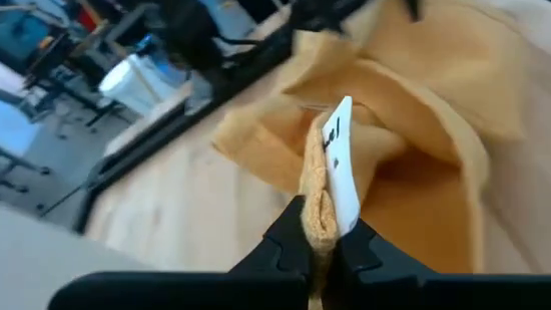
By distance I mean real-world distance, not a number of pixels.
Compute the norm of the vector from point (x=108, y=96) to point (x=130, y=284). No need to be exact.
Approx. 2.6 m.
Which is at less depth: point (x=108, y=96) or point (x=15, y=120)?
Point (x=108, y=96).
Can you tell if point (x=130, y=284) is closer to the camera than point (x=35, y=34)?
Yep.
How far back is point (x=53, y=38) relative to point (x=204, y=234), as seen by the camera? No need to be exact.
Approx. 3.0 m.
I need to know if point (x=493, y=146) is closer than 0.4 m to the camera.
Yep.
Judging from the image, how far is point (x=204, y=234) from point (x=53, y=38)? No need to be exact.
Approx. 3.9 m.
